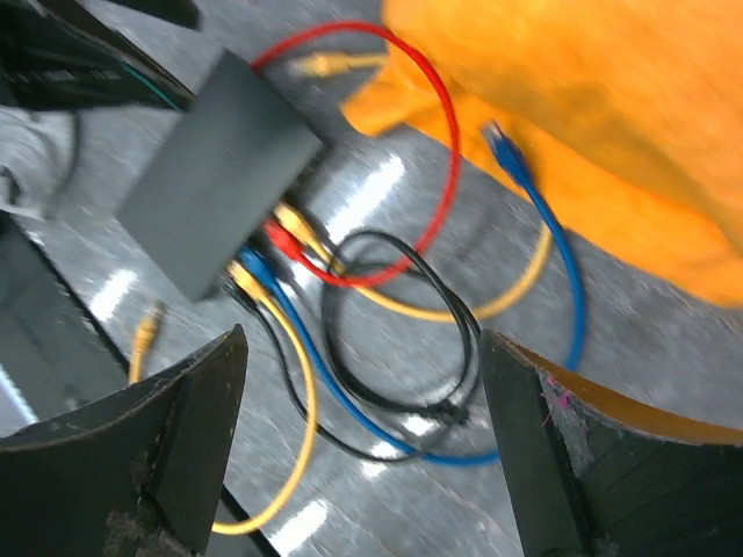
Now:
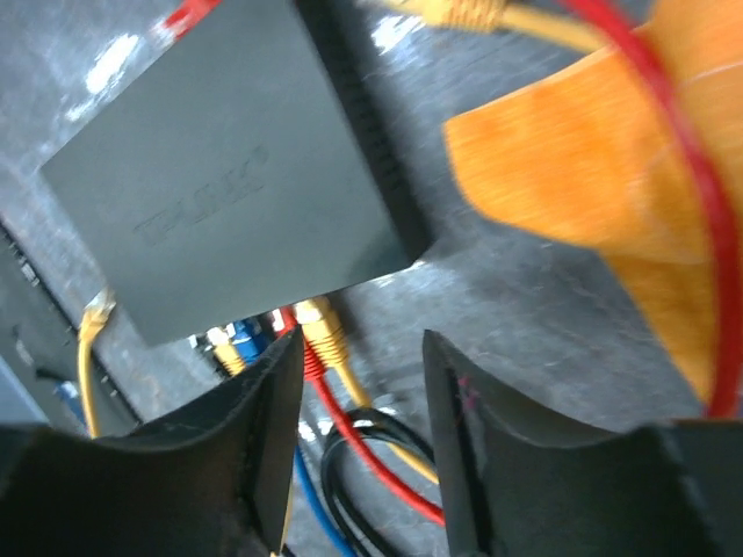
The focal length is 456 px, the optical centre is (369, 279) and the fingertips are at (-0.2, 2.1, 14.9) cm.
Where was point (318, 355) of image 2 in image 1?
[298, 239]
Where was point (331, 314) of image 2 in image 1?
[300, 214]
